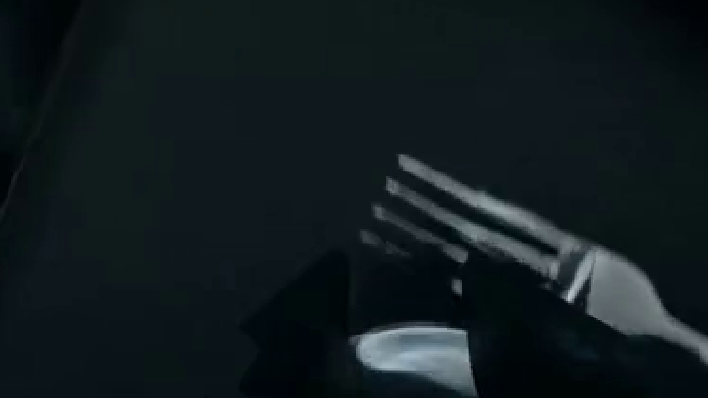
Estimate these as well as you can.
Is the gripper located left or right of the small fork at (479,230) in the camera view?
left
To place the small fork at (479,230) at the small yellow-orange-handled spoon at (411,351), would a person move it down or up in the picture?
down
